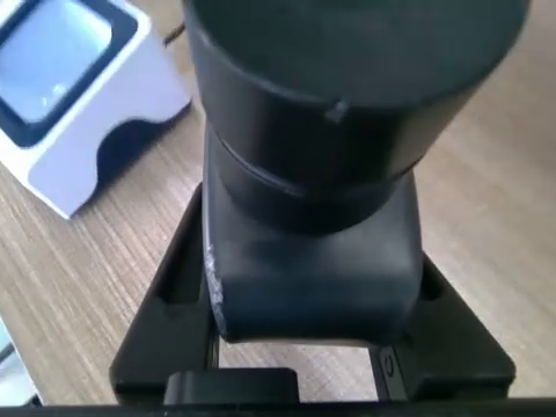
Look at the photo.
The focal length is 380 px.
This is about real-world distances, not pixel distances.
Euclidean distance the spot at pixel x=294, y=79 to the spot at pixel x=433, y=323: 64mm
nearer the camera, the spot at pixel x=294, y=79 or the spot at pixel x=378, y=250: the spot at pixel x=294, y=79
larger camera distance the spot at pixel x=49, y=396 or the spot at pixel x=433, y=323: the spot at pixel x=49, y=396
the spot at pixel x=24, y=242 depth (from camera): 219mm
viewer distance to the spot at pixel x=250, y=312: 68mm
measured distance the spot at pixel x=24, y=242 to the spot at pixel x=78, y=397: 99mm
